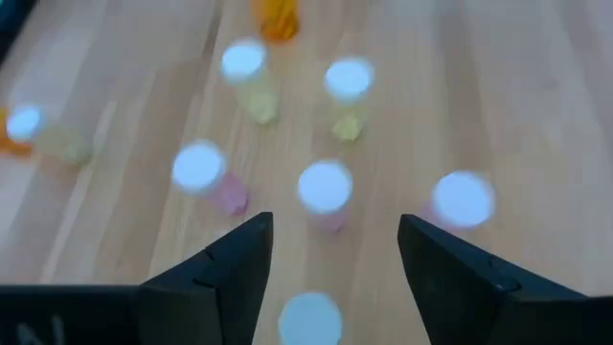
[INFO] the white cap seen at (327, 180) width: 2.7 centimeters
[INFO] the white-capped bottle seen at (54, 139)_width: 2.9 centimeters
[INFO] true distance the white-capped bottle seen at (54, 139) to the white cap seen at (327, 180): 25.0 centimeters
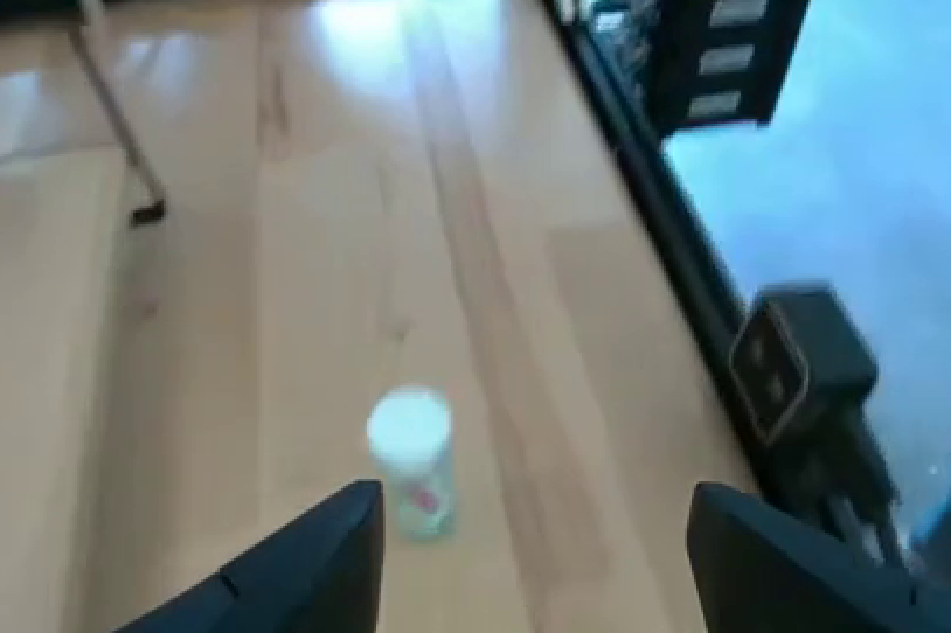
[INFO] the white-capped greenish medicine bottle seen at (405, 423) width: 2.3 centimeters
